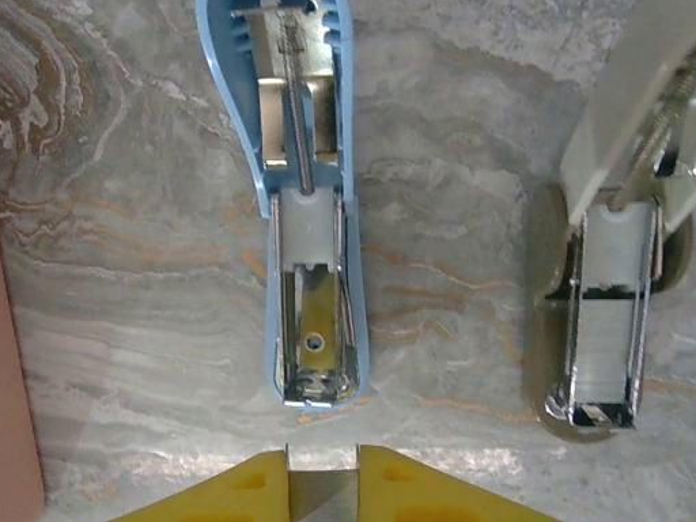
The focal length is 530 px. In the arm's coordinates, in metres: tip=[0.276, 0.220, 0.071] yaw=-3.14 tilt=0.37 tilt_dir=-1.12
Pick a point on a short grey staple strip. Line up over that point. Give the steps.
Short grey staple strip: at (322, 515)
Where the gripper would land: (324, 478)
Gap right in the image ~ 0.000 m
Gap up in the image ~ -0.005 m
Image right, in the arm's axes = (cos(yaw), sin(yaw)) = (cos(-3.14), sin(-3.14)) = (-1.000, -0.002)
Image up, in the arm's axes = (-sin(yaw), cos(yaw)) = (0.002, -1.000)
Move = gap right * image right + gap up * image up = 0.000 * (-1.000, -0.002) + (-0.005) * (0.002, -1.000) = (0.000, 0.005) m
New position = tip + move = (0.276, 0.220) + (0.000, 0.005) = (0.276, 0.225) m
Length of the move = sqrt(0.000**2 + 0.005**2) = 0.005 m
Lined up to begin with (within 0.02 m)? 0.005 < 0.02, so yes
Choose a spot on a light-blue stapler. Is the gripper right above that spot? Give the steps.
Light-blue stapler: at (305, 157)
Where the gripper would land: (324, 478)
Gap right in the image ~ -0.009 m
Gap up in the image ~ 0.059 m
Image right, in the arm's axes = (cos(yaw), sin(yaw)) = (cos(-3.14), sin(-3.14)) = (-1.000, -0.002)
Image up, in the arm's axes = (-sin(yaw), cos(yaw)) = (0.002, -1.000)
Move = gap right * image right + gap up * image up = -0.009 * (-1.000, -0.002) + 0.059 * (0.002, -1.000) = (0.009, -0.059) m
New position = tip + move = (0.276, 0.220) + (0.009, -0.059) = (0.285, 0.161) m
Length of the move = sqrt(0.009**2 + (-0.059)**2) = 0.060 m
Lined up (within 0.02 m)? 0.060 >= 0.02, so no
